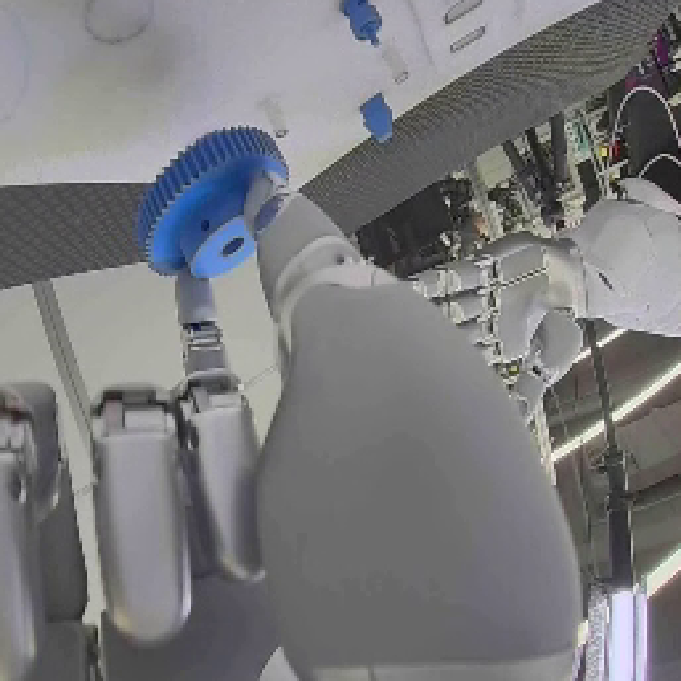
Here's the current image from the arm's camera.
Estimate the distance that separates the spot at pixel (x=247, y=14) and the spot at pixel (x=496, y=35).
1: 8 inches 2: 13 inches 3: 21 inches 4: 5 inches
1
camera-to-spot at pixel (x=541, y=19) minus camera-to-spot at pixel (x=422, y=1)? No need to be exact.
2 inches.
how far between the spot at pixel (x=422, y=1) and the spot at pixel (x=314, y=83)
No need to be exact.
3 inches.
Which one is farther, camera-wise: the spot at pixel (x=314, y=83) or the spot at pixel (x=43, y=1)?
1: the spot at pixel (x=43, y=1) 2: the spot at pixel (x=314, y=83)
2
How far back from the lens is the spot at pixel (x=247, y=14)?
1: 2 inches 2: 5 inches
2
